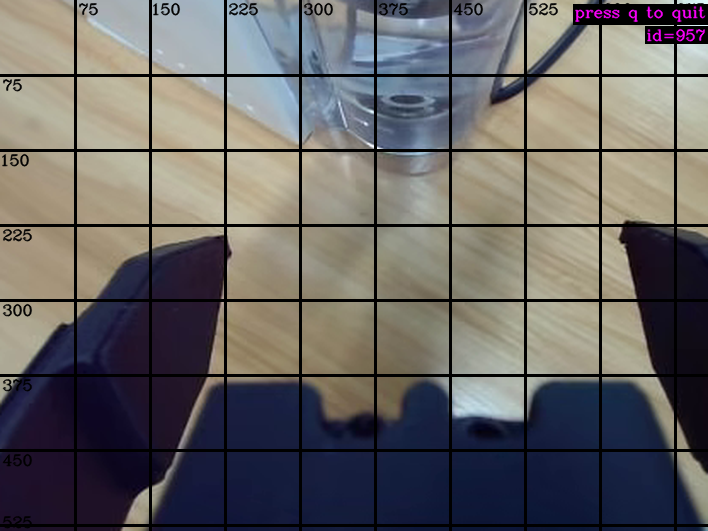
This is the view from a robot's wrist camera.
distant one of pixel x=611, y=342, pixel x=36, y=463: Pixel x=611, y=342.
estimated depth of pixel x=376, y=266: 23.7 cm.
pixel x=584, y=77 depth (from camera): 23.9 cm.
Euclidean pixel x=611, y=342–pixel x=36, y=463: 21.9 cm.
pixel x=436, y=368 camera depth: 22.7 cm.
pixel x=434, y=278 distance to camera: 23.3 cm.
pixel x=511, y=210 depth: 23.4 cm.
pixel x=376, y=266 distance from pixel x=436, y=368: 5.4 cm.
